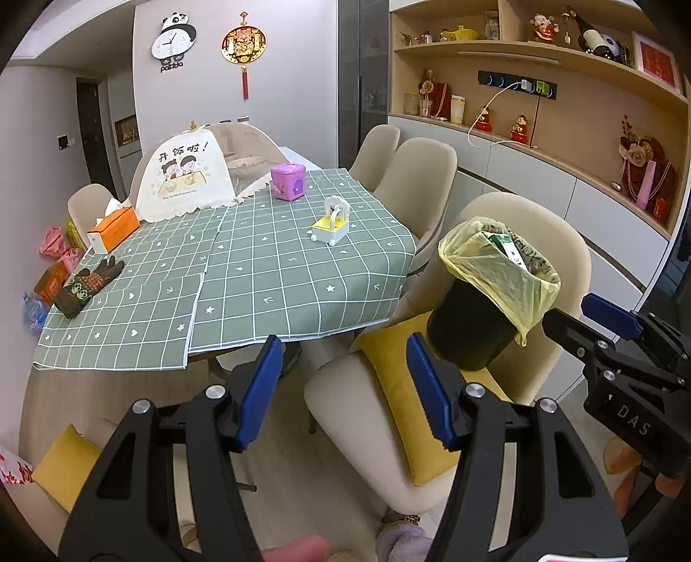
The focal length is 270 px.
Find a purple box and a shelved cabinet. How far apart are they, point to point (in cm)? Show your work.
Purple box: at (287, 182), depth ≈ 66.3 cm
Shelved cabinet: at (540, 164), depth ≈ 71.4 cm
Gap in the image plane ≈ 89.4 cm
Depth gap = 71.4 - 66.3 = 5.1 cm
Straight-line distance = sqrt(gap in the image plane^2 + depth gap^2) = sqrt(89.4^2 + 5.1^2) = 89.5 cm
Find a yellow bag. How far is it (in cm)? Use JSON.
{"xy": [497, 268], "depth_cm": 38.2}
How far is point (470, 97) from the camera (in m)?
1.14
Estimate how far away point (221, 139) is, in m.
0.87
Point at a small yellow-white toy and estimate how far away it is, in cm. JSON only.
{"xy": [331, 223], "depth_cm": 50.8}
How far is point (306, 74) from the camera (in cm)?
181.2
